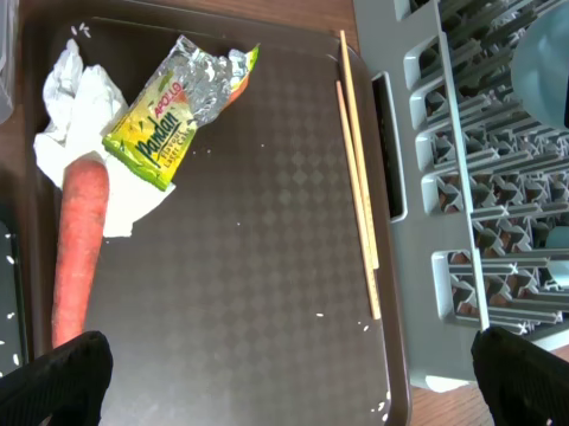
> Find the brown tray and give the pixel.
(255,272)
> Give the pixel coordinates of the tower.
I can't tell, because I don't see any tower.
> camera to pixel (174,103) distance pls
Report lengths in centimetres. Tell me briefly.
About 30 centimeters from the camera.
> Next: depth of pixel (536,230) minus depth of pixel (283,402). Report lengths in centimetres. Tell me briefly.
Approximately 16 centimeters.
> Point to the orange carrot.
(77,256)
